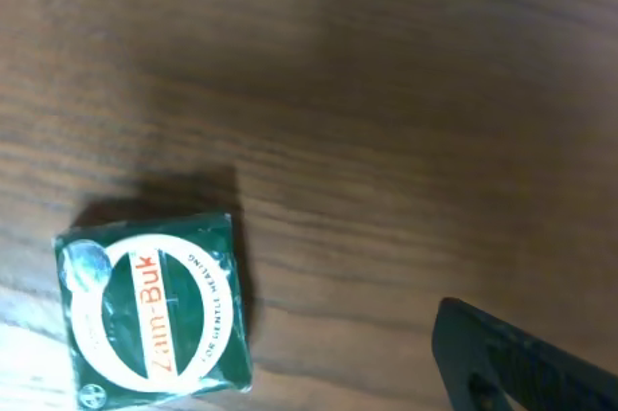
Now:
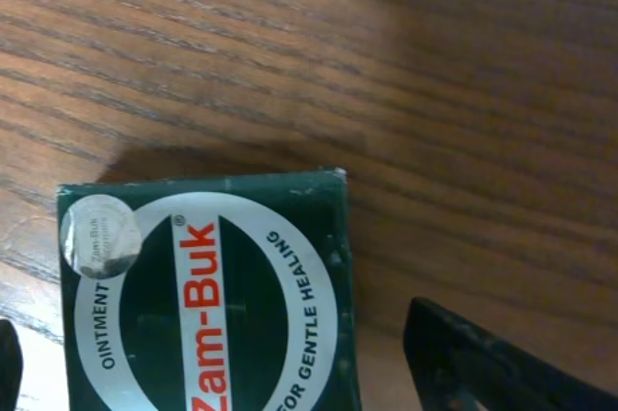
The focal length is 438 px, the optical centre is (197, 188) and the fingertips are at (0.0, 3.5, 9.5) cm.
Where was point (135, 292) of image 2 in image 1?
[109, 298]
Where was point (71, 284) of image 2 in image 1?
[67, 297]
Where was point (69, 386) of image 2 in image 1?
[72, 362]
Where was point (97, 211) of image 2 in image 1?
[81, 250]
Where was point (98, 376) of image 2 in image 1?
[90, 354]
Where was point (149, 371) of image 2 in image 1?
[122, 346]
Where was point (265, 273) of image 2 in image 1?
[188, 279]
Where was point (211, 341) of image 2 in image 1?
[158, 323]
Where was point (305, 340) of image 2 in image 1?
[214, 316]
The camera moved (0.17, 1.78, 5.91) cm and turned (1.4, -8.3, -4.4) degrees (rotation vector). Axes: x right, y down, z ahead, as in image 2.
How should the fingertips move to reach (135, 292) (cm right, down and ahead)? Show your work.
Same point in image 1: (109, 298)
Lens distortion: small
Corrected for the turn = (109, 298) rotated by (-1.4, 8.3, 4.4) degrees = (165, 303)
Parallax in x = 165 − 135 = 30 px
Pixels from centre = 165 − 197 = -32 px
Depth = (focal length × move right − pixels from centre × move ahead) / parallax = (438 × 0.17 − (-32) × 5.91) / 30 = (74.46 − (-189.12)) / 30 = 263.58 / 30 = 8.8 cm
Right of the camera = (x − centre x) × depth / focal length = (135 − 197) × 8.8 / 438 = -1.2 cm
Down from the camera = (y − centre y) × depth / focal length = (292 − 188) × 8.8 / 438 = 2.1 cm
From the fingertips = (right, down, depth) − fingertips = (-1.2, 2.1, 8.8) − (0.0, 3.5, 9.5) = (-1.2, -1.4, -0.7) cm
If I closed now, would that point be between the fingertips? maybe
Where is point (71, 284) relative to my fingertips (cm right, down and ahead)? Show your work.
Same point in image 1: (67, 297)
Lens distortion: small
Corrected for the turn = (67, 297) rotated by (-1.4, 8.3, 4.4) degrees = (125, 297)
Parallax in x = 125 − 71 = 54 px
Pixels from centre = 125 − 197 = -72 px
Depth = (focal length × move right − pixels from centre × move ahead) / parallax = (438 × 0.17 − (-72) × 5.91) / 54 = (74.46 − (-425.52)) / 54 = 499.98 / 54 = 9.3 cm
Right of the camera = (x − centre x) × depth / focal length = (71 − 197) × 9.3 / 438 = -2.7 cm
Down from the camera = (y − centre y) × depth / focal length = (284 − 188) × 9.3 / 438 = 2.0 cm
From the fingertips = (right, down, depth) − fingertips = (-2.7, 2.0, 9.3) − (0.0, 3.5, 9.5) = (-2.7, -1.5, -0.2) cm
If I closed now, would that point be between the fingertips? maybe
